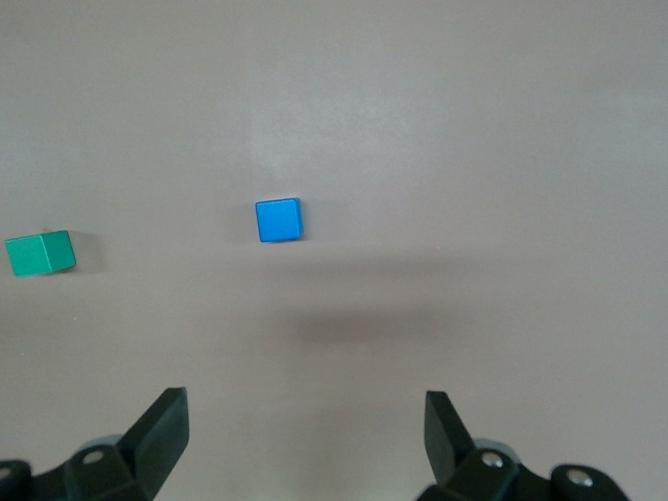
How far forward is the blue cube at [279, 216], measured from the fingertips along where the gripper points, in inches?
13.4 in
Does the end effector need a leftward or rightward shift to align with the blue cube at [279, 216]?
left
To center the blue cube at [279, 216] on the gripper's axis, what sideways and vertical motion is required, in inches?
2.2 in left, 2.5 in up
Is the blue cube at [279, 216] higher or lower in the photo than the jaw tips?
higher
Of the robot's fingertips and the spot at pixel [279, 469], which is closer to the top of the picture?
the robot's fingertips
